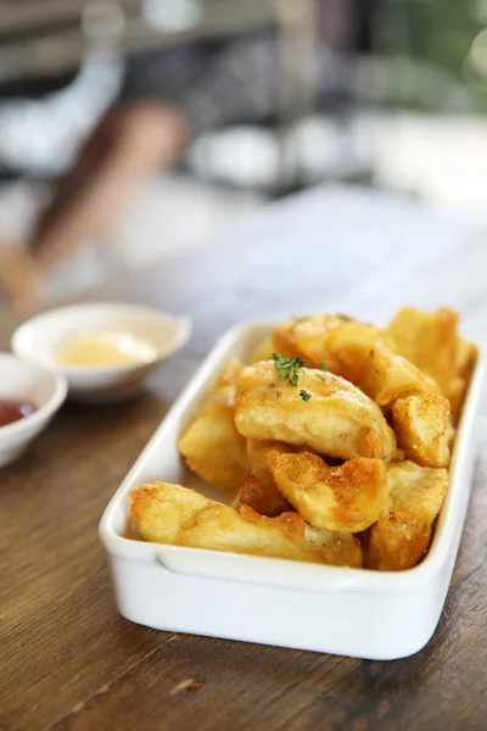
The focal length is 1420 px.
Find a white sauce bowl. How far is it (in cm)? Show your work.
Location: (100, 319)
Endpoints: (12, 349), (186, 340)
Apparent span = √((186 − 12)² + (349 − 340)²) = 174 px
Real span ≈ 8.2 cm
Depth = focal length × real span / apparent span = 1420 × 8.2 / 174 = 66.9 cm
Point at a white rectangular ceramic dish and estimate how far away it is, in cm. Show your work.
Location: (279, 582)
Endpoints: (100, 528), (447, 586)
Apparent span = √((447 − 100)² + (586 − 528)²) = 352 px
Real span ≈ 11.4 cm
Depth = focal length × real span / apparent span = 1420 × 11.4 / 352 = 46.0 cm
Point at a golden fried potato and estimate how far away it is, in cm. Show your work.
Location: (235, 526)
Endpoints: (133, 504), (359, 556)
Apparent span = √((359 − 133)² + (556 − 504)²) = 232 px
Real span ≈ 7.6 cm
Depth = focal length × real span / apparent span = 1420 × 7.6 / 232 = 46.5 cm
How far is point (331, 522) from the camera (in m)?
0.453
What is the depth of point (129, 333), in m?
0.677
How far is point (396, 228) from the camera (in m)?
0.872
